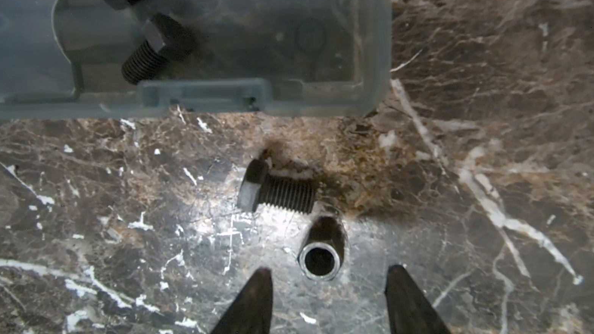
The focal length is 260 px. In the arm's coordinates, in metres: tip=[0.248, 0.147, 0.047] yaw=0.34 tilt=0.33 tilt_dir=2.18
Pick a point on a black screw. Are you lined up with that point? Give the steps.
Black screw: pixel (278, 191)
Spot straight below the gripper: (336, 236)
Offset right in the image ≈ -0.027 m
Offset up in the image ≈ 0.022 m
Image right, in the arm's axes = (cos(yaw), sin(yaw)) = (cos(0.34), sin(0.34)) = (0.943, 0.333)
Image up, in the arm's axes = (-sin(yaw), cos(yaw)) = (-0.333, 0.943)
Move = offset right × image right + offset up × image up = -0.027 × (0.943, 0.333) + 0.022 × (-0.333, 0.943) = (-0.033, 0.012) m
Goal = tip + move = (0.248, 0.147) + (-0.033, 0.012) = (0.215, 0.159) m
Distance to move = √((-0.033)² + 0.012²) = 0.035 m
Lined up (within 0.02 m)? 0.035 ≥ 0.02, so no
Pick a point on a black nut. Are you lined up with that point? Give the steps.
Black nut: pixel (321, 253)
Spot straight below the gripper: (336, 236)
Offset right in the image ≈ -0.008 m
Offset up in the image ≈ -0.010 m
Image right, in the arm's axes = (cos(yaw), sin(yaw)) = (cos(0.34), sin(0.34)) = (0.943, 0.333)
Image up, in the arm's axes = (-sin(yaw), cos(yaw)) = (-0.333, 0.943)
Move = offset right × image right + offset up × image up = -0.008 × (0.943, 0.333) + (-0.010) × (-0.333, 0.943) = (-0.004, -0.012) m
Goal = tip + move = (0.248, 0.147) + (-0.004, -0.012) = (0.244, 0.135) m
Distance to move = √((-0.004)² + (-0.012)²) = 0.013 m
Lined up (within 0.02 m)? 0.013 < 0.02, so yes
